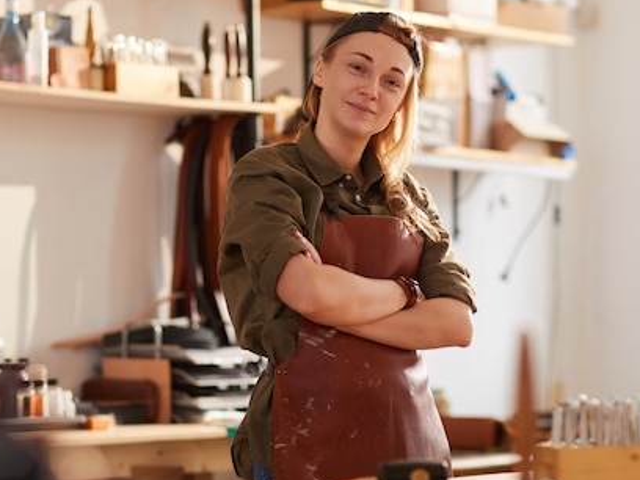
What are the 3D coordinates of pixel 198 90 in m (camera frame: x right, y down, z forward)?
(-0.35, -0.43, 4.61)

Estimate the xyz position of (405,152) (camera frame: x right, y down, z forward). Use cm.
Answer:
(16, -16, 300)

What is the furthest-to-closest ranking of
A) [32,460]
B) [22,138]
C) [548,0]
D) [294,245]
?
[548,0] > [22,138] > [294,245] > [32,460]

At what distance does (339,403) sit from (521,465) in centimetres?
118

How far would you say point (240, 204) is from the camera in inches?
110

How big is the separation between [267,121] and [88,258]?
686mm

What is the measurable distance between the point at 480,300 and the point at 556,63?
107 cm

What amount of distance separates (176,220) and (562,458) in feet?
8.79

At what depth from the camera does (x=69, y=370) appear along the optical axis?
14.7 ft

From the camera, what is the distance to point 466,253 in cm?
571

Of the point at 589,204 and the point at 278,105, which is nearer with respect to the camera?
the point at 278,105

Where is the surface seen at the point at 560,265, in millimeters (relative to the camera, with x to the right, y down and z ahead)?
(927, 100, 6183)

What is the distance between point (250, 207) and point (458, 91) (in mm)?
2631

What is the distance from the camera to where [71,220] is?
4.53 m

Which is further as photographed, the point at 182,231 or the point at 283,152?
the point at 182,231

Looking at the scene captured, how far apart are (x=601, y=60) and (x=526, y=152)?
85cm

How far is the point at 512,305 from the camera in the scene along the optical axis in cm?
594

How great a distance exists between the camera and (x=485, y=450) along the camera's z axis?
4.67 m

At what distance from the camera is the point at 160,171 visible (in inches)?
186

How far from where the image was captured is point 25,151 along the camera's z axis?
14.5ft

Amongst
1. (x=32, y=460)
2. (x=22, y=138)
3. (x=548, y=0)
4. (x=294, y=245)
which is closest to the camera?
(x=32, y=460)

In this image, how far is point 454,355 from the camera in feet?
18.3
